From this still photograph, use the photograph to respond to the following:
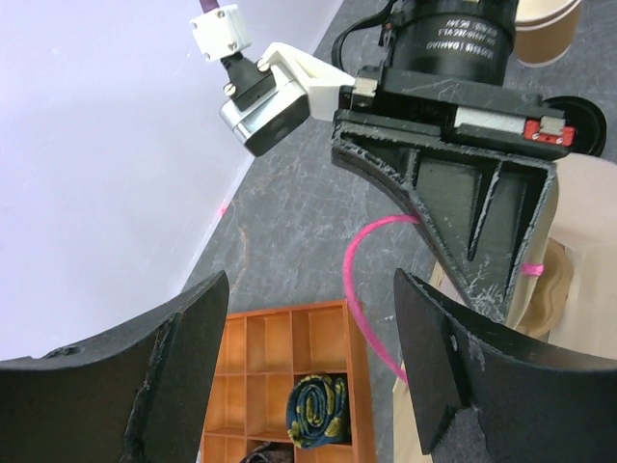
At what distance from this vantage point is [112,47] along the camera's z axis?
1.641ft

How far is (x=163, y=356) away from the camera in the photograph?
86 millimetres

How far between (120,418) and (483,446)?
69 mm

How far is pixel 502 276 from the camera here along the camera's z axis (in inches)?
7.08

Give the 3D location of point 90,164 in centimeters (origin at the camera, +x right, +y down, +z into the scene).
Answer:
(-32.6, -10.0, 54.5)

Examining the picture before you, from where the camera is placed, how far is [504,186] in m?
0.18

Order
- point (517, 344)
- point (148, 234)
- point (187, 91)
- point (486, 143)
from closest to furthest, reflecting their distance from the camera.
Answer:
point (517, 344)
point (486, 143)
point (187, 91)
point (148, 234)

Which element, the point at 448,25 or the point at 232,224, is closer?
the point at 448,25

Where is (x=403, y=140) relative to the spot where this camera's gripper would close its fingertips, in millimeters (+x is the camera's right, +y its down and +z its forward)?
(42, -60, 19)

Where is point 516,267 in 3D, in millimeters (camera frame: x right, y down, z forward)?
(95, 16, 177)

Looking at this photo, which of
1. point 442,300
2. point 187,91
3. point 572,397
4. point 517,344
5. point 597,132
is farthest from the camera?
point 187,91

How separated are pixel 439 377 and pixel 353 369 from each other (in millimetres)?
392

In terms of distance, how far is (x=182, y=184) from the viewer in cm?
66.0

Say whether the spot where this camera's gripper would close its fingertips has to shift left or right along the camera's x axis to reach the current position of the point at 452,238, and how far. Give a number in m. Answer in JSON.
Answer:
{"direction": "right", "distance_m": 0.068}

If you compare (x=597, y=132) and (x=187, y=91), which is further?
(x=187, y=91)

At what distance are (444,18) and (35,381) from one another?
0.620 feet

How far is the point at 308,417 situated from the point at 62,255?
1.438ft

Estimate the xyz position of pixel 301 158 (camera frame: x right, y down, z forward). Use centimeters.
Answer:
(-2.2, -12.9, 65.7)

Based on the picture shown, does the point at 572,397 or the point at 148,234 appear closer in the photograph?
the point at 572,397

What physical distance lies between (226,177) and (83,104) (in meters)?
0.26

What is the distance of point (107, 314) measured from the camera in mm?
672

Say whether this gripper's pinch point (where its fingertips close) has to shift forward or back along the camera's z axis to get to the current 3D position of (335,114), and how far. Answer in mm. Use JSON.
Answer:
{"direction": "forward", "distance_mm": 21}

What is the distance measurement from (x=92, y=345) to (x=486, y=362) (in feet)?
0.26

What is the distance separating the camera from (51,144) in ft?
1.65

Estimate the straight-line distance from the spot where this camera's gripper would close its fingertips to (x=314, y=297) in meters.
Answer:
0.43

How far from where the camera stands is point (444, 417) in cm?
9.3

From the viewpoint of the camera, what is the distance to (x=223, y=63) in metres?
0.17
